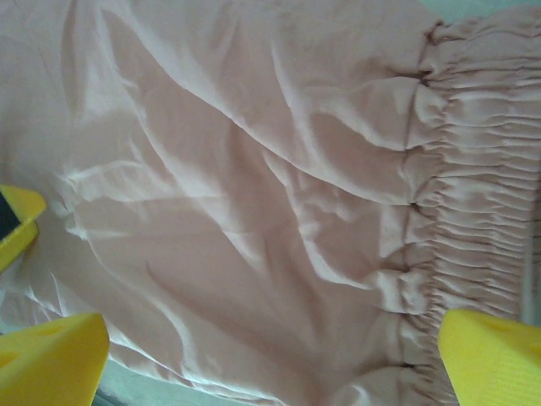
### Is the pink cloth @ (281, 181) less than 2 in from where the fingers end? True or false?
False.

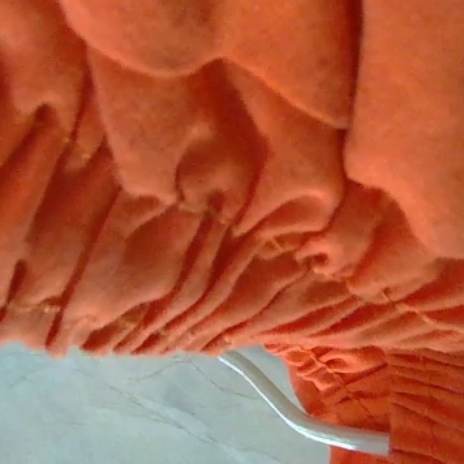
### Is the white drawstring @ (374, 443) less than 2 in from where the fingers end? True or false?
True.

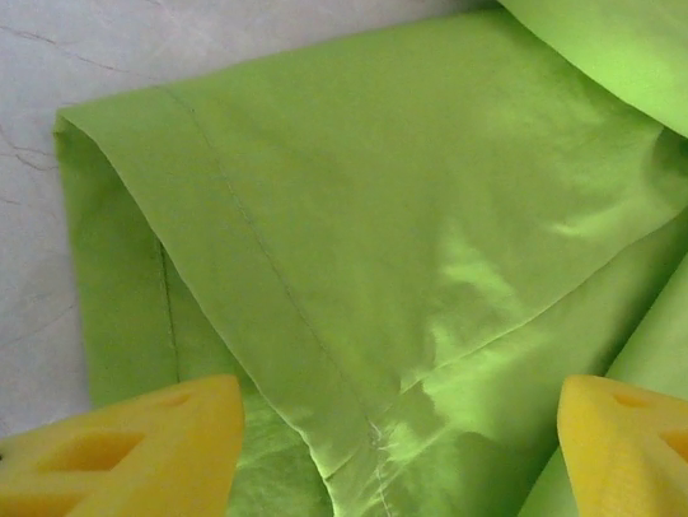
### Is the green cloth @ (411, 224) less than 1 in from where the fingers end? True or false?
False.

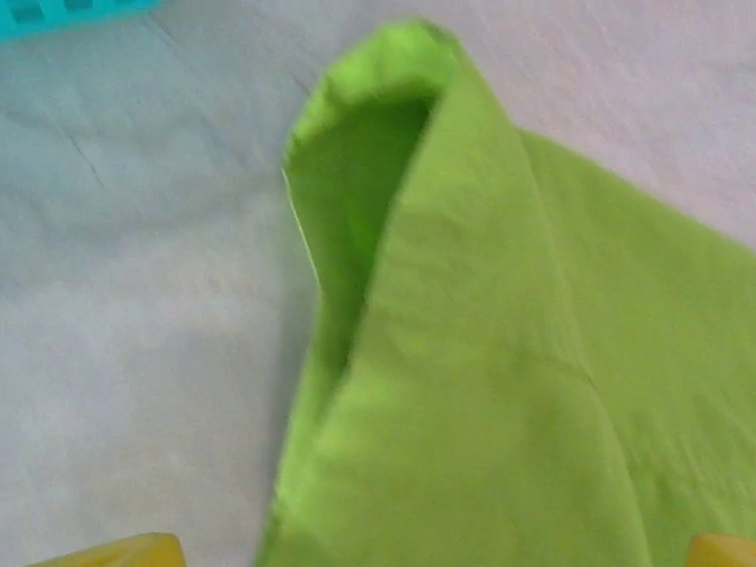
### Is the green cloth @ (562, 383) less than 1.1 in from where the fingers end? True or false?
False.

